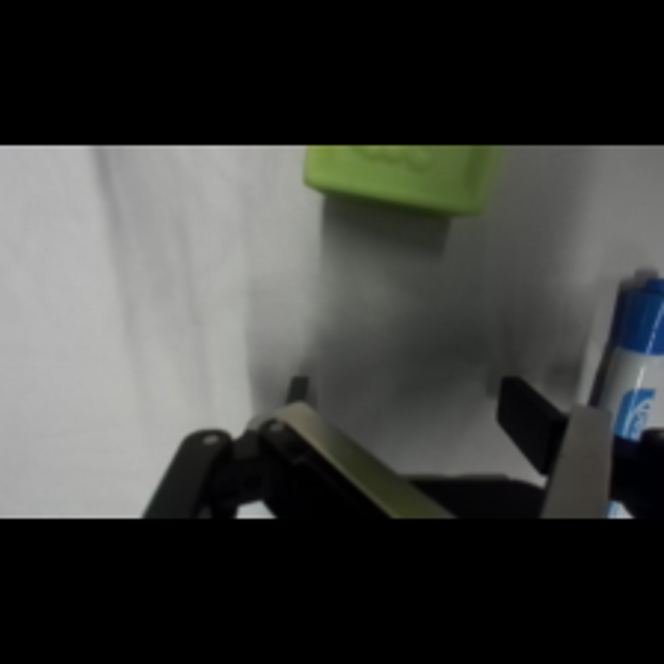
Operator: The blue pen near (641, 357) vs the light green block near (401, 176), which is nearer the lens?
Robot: light green block
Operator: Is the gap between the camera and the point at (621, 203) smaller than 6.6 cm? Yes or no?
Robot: no
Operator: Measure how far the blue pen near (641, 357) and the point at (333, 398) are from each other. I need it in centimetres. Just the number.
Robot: 13.3
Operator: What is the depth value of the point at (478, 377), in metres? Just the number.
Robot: 0.168
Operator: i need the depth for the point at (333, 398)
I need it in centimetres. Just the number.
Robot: 17.9
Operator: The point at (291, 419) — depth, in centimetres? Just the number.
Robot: 10.5
